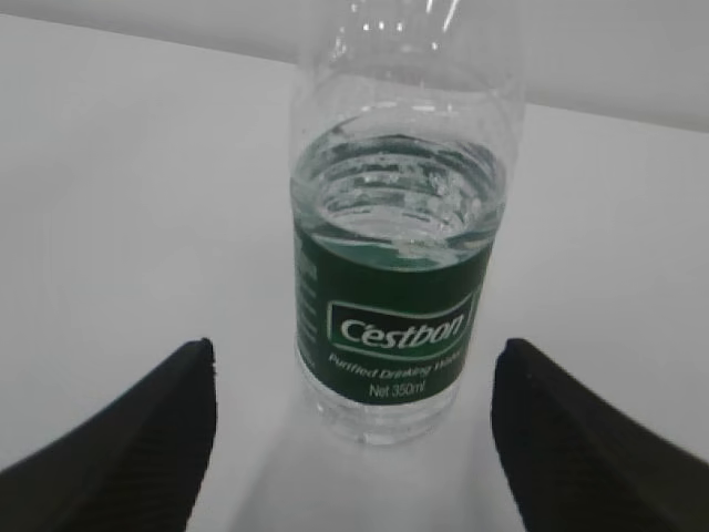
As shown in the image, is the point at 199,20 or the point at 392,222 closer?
the point at 392,222

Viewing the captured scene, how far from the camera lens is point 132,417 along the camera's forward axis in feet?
0.274

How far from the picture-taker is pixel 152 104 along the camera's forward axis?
393 mm

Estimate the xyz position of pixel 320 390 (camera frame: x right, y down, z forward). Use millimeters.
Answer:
(-12, 47, 177)

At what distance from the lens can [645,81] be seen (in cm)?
40.7

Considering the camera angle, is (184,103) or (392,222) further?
(184,103)

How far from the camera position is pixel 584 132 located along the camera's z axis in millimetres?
382

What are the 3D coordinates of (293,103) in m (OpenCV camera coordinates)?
(-0.047, -0.105, 0.401)

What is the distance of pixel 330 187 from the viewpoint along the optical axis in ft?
0.457

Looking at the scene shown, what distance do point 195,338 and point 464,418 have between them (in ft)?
0.368

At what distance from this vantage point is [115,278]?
25.3 cm

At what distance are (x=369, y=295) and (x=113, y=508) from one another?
0.081 metres

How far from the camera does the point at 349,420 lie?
17.9 cm

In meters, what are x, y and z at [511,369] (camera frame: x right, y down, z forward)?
(0.031, 0.025, 0.109)

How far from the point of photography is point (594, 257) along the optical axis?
27.6 centimetres

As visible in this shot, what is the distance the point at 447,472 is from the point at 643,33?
0.353 metres

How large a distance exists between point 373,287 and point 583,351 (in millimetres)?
129

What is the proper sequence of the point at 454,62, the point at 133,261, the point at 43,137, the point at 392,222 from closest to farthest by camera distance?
1. the point at 392,222
2. the point at 133,261
3. the point at 43,137
4. the point at 454,62

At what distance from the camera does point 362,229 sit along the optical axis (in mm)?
135

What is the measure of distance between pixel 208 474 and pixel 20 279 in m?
0.140

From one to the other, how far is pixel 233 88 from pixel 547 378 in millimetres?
375

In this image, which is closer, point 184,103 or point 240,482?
point 240,482

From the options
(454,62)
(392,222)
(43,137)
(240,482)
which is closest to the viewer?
(392,222)
